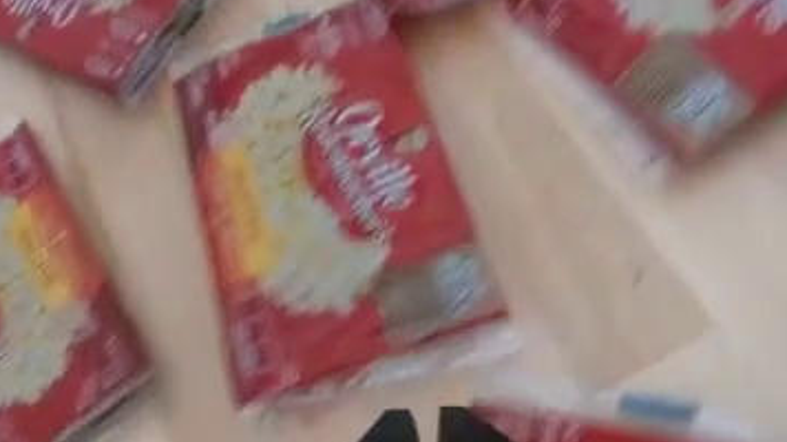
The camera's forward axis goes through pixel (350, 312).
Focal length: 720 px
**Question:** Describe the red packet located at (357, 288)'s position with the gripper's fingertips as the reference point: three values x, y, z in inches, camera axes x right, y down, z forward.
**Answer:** (-0.3, -1.1, 6.0)

